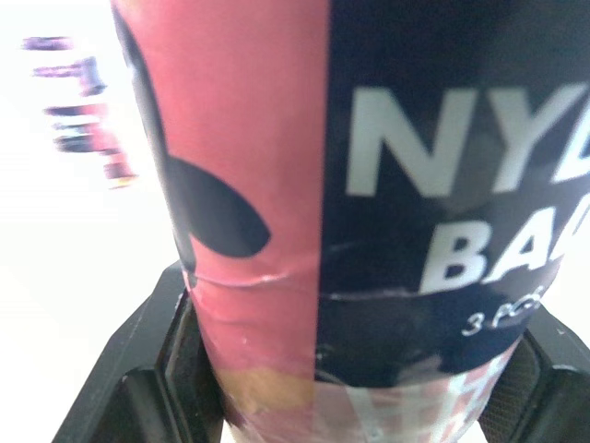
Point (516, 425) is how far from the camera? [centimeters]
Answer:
Around 6.3 cm
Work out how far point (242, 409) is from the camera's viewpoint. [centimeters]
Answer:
Around 6.3 cm
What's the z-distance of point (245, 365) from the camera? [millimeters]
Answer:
Around 57 mm
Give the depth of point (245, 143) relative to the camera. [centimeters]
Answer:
Around 4.6 cm
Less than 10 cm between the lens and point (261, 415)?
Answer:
Yes
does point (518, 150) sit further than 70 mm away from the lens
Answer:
No
